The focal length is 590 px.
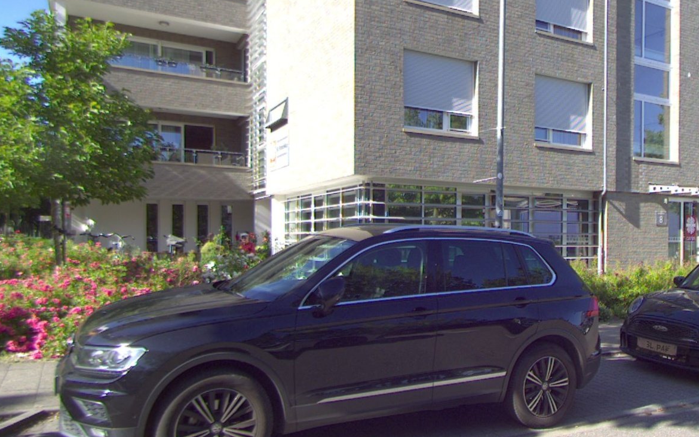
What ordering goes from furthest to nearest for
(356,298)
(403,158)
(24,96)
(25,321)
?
(403,158) > (24,96) > (25,321) > (356,298)

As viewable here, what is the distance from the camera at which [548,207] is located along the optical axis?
53.3 feet

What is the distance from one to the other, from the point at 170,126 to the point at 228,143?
3224mm

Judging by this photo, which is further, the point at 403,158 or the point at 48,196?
the point at 403,158

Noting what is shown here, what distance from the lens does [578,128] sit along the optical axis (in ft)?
51.9

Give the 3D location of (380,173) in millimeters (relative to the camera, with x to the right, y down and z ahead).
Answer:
(757, -993, 13515)

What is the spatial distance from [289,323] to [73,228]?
856 inches

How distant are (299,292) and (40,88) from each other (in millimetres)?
8505

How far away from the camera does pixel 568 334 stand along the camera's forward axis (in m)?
4.84

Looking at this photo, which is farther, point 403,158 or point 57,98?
point 403,158

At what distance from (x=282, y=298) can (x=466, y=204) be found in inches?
447

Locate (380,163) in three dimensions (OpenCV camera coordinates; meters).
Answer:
(0.74, -1.18, 13.29)

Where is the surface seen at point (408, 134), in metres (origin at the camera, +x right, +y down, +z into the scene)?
(1.38, -1.86, 13.54)

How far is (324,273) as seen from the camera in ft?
13.6

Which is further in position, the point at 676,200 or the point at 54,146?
the point at 676,200

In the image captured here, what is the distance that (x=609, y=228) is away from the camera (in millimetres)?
16152

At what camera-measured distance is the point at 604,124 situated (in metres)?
16.1

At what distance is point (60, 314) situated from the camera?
7.98 metres

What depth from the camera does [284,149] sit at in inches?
689

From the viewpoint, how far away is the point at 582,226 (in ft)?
55.4

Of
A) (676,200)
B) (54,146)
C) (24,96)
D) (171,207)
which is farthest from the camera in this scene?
(171,207)

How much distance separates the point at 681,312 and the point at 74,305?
7133 mm

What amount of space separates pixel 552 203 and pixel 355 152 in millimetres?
6539
